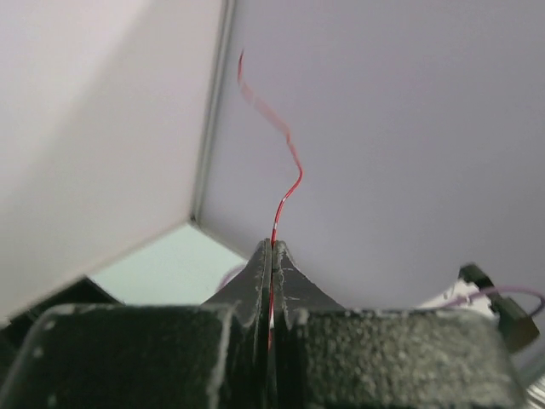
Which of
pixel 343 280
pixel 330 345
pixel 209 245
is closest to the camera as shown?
pixel 330 345

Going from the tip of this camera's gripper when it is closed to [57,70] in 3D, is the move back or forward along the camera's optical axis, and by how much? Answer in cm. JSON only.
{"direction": "forward", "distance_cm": 43.4}

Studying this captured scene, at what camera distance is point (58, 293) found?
0.69 metres

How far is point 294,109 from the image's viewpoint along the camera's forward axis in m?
0.88

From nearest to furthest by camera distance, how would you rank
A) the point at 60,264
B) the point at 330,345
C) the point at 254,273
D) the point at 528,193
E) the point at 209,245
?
1. the point at 330,345
2. the point at 254,273
3. the point at 528,193
4. the point at 60,264
5. the point at 209,245

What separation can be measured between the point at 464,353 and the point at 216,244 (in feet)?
3.51

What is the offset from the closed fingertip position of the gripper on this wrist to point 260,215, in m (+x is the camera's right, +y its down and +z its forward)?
(-0.047, 0.008, 0.906)

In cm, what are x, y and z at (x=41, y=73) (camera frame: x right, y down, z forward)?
(-40.2, -22.9, 56.5)

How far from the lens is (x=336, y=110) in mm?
824

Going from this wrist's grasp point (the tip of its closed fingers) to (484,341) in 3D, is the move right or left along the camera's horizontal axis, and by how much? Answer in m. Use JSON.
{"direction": "right", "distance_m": 0.022}

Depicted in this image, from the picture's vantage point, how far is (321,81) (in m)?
0.82

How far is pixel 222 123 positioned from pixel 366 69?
450 millimetres

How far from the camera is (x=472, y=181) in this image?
72.9cm

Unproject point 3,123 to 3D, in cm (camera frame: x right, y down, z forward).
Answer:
(-45.3, -13.8, 54.9)

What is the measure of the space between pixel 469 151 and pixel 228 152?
65.3 centimetres

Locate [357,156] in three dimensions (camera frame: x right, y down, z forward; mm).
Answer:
(205, -127, 837)

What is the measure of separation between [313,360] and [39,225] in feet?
2.70

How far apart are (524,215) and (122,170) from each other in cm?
92.5

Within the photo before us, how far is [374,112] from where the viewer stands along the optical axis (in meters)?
0.78

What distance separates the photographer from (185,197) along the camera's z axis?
43.80 inches

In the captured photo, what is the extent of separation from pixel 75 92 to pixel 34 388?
0.74 metres

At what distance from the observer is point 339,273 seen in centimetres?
98.0

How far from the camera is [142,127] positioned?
2.673ft

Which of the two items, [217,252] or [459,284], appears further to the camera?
[217,252]

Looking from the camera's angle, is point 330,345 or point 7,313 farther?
point 7,313

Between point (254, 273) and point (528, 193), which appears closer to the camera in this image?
point (254, 273)

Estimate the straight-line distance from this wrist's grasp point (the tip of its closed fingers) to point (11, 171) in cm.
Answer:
65.3
